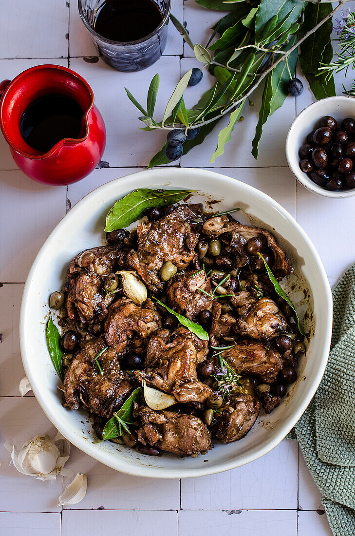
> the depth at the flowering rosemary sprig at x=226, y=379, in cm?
I'd estimate 59.8 centimeters.
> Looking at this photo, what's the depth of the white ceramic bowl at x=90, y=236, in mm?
Roughly 650 millimeters from the viewpoint.
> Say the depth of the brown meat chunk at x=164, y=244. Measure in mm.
I'd say 615 millimeters.
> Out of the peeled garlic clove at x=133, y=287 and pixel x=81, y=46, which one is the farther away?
Pixel x=81, y=46 lies farther out.
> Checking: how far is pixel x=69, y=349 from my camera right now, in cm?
Close to 62.8 centimeters.
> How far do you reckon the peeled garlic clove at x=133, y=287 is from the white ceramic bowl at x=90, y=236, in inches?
Straight line: 3.1 inches.
